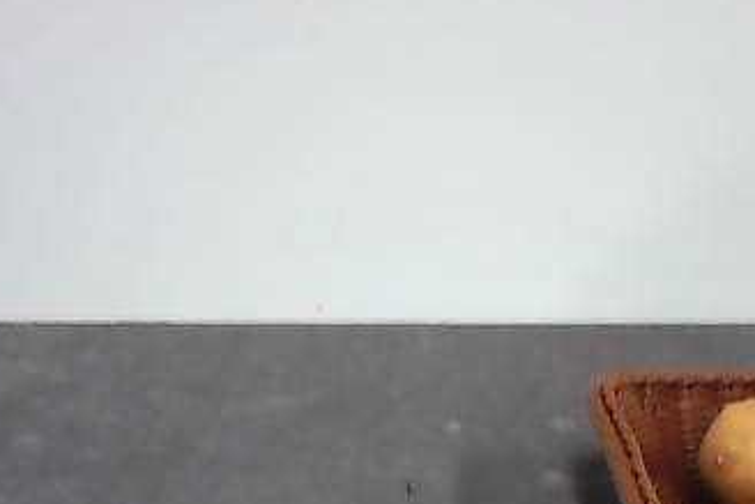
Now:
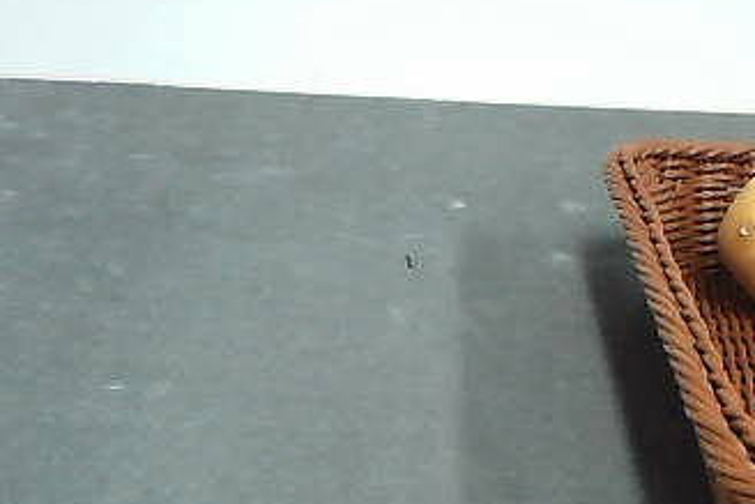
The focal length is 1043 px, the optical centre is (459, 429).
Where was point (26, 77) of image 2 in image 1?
[49, 319]
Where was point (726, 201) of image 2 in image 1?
[704, 424]
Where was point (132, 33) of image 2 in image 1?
[148, 277]
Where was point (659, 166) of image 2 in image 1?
[639, 394]
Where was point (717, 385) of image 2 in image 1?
out of view
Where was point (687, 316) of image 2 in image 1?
out of view
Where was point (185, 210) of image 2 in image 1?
[197, 446]
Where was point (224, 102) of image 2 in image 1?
[233, 335]
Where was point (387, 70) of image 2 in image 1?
[385, 299]
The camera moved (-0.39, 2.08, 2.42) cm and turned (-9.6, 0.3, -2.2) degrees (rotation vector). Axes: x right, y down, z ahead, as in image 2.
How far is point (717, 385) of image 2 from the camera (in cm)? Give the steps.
In image 1: out of view, so can't triangulate
Depth by eye ≈ 29.7 cm
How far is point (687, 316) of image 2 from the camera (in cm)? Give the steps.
In image 1: out of view, so can't triangulate
Depth by eye ≈ 33.2 cm
